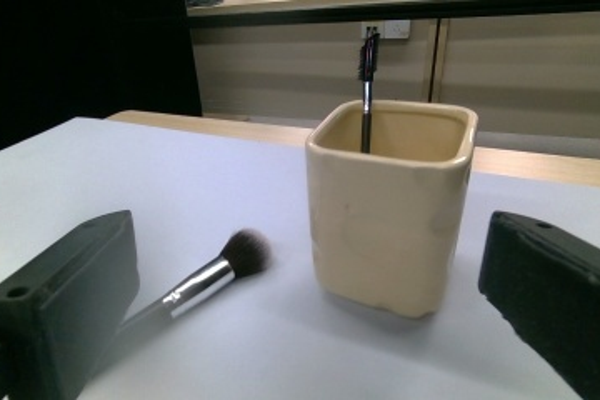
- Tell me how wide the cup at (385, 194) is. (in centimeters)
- 7.8 cm
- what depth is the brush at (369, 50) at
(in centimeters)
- 23.1 cm
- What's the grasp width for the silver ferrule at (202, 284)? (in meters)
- 0.018 m
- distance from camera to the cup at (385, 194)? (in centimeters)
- 17.5 cm
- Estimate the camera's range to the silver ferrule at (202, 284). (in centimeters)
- 24.8 cm
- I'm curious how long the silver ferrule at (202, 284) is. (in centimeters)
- 4.8 cm
